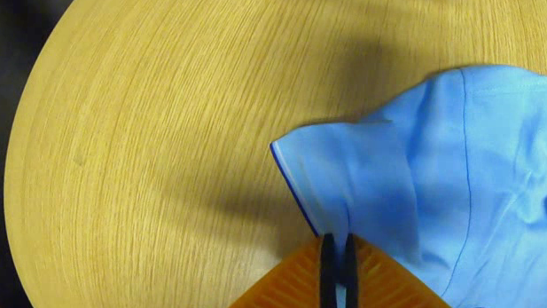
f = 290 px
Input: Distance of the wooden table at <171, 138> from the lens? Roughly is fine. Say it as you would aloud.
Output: Nineteen centimetres.
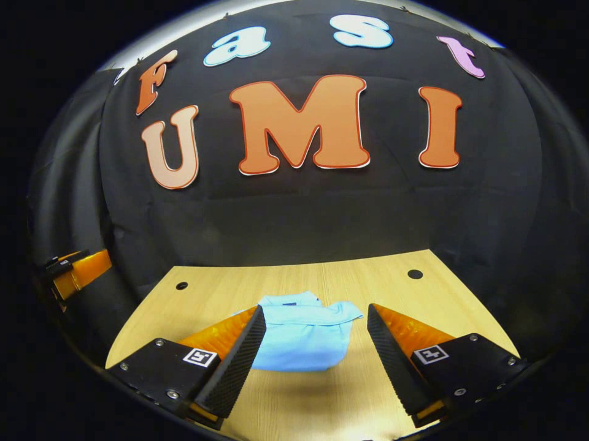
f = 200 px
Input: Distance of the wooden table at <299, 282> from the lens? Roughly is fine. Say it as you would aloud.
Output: Sixty-two centimetres.
